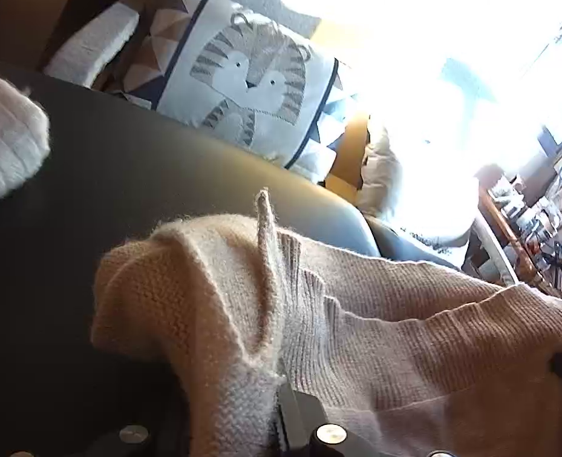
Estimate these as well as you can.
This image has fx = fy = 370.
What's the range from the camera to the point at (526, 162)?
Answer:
1.54 m.
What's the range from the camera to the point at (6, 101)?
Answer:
0.18 m.
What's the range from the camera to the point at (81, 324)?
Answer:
0.18 m.
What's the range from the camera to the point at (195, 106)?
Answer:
0.71 m.
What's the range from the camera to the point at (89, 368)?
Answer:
0.16 m.
